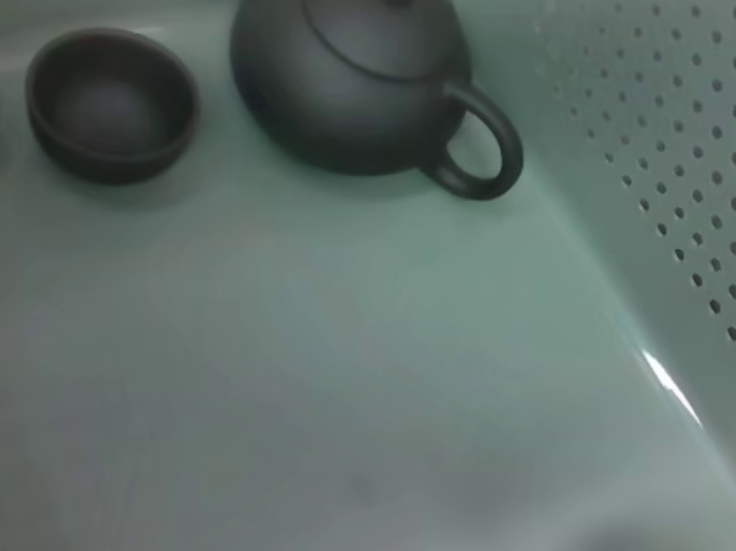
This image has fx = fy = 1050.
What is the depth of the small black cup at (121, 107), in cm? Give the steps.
Physical span ≈ 5.0 cm
Opposite edges: (28, 107), (197, 107)
Span in pixels = 197 − 28 = 169 px
Distance = focal length × physical span / span in pixels = 1050 × 5.0 / 169 = 31.1 cm
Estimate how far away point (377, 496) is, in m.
0.300
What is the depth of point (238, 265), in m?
0.325
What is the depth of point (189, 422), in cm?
29.4
